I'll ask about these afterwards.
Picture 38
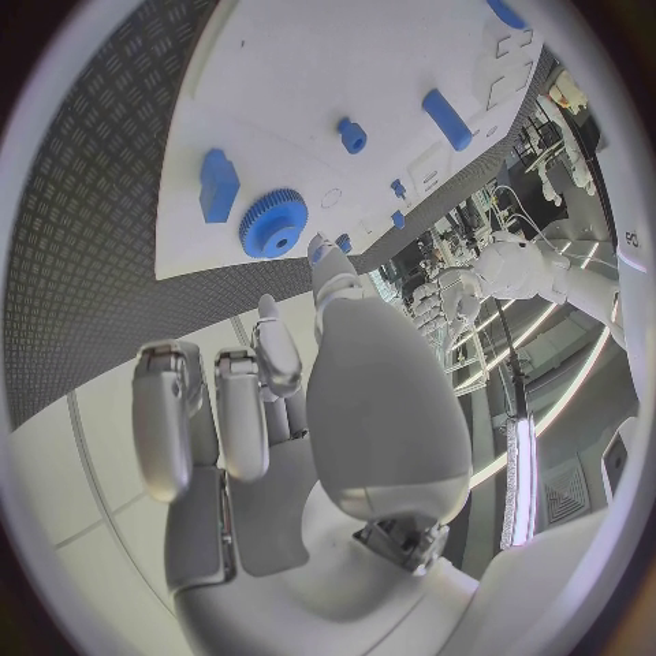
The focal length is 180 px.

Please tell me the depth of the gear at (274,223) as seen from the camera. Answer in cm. 12 cm
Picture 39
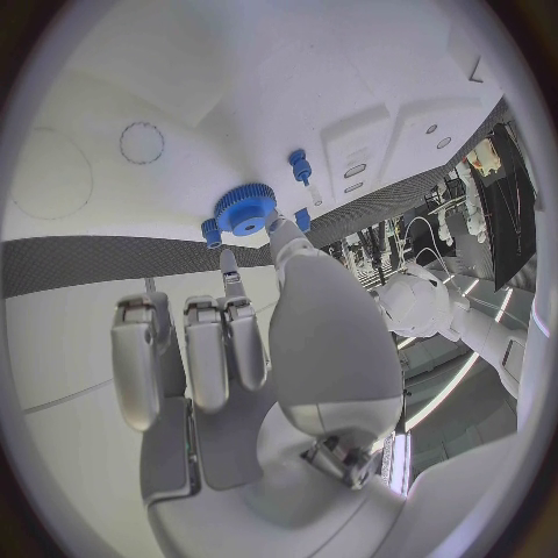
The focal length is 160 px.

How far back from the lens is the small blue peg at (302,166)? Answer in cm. 10 cm
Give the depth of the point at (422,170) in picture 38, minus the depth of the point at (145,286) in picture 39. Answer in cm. -42 cm
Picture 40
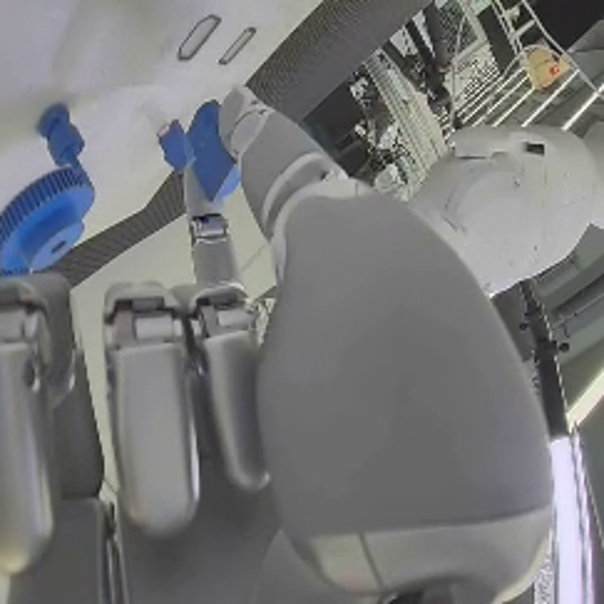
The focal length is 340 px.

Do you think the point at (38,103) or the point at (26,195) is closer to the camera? the point at (38,103)
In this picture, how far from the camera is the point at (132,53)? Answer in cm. 10 cm
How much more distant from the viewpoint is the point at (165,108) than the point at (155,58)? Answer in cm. 5 cm
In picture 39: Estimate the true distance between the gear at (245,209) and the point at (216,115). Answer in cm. 7 cm
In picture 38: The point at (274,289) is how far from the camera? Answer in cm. 29 cm
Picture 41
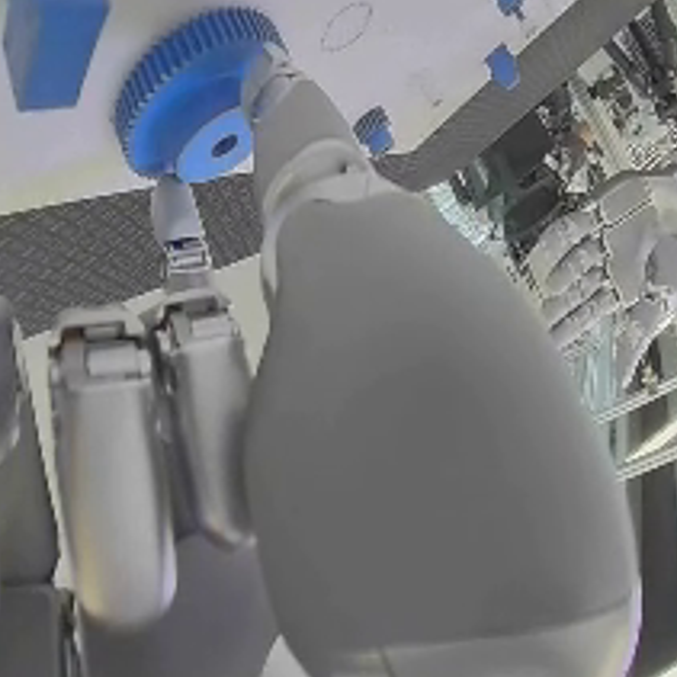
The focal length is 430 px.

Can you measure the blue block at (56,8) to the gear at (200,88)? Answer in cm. 6 cm
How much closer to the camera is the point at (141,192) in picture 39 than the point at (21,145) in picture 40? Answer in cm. 2 cm
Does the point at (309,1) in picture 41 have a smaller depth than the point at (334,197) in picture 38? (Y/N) Y
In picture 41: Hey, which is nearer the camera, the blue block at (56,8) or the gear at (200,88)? the blue block
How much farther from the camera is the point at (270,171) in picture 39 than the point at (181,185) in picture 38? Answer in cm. 4 cm
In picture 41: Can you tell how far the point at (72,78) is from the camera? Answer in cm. 6 cm
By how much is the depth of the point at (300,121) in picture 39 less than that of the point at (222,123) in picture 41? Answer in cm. 4 cm
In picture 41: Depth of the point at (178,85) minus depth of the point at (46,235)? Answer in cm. -5 cm
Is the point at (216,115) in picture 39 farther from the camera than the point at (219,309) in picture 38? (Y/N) N
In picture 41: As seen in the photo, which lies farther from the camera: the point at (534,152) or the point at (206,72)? the point at (534,152)
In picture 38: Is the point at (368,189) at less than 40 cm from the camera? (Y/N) Y
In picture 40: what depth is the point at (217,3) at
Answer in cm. 11 cm
